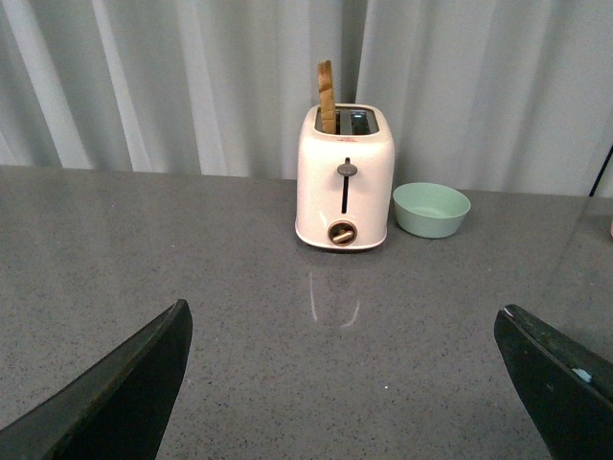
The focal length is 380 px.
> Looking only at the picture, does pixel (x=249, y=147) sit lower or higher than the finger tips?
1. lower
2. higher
2.
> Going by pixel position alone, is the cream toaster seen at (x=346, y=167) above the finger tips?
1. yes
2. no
1.
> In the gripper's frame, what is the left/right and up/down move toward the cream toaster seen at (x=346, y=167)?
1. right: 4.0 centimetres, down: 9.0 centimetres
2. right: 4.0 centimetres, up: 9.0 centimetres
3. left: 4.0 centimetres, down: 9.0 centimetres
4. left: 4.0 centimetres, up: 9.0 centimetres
1.
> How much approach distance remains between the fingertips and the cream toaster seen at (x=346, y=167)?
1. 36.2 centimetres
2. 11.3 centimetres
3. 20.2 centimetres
1.
